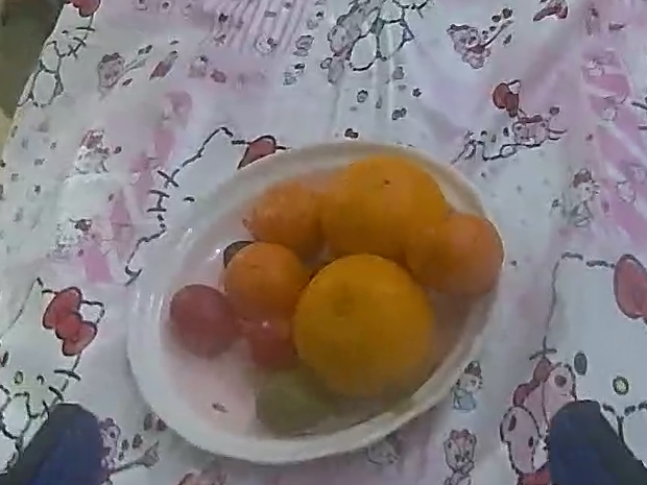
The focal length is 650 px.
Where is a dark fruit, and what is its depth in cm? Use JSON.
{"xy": [201, 318], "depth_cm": 33.0}
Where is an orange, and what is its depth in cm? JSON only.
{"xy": [363, 328], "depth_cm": 26.6}
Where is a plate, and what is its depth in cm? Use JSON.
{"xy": [207, 398], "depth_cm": 31.4}
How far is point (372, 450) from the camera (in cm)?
27.3
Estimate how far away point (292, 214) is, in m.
0.348
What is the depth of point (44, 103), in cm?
52.7
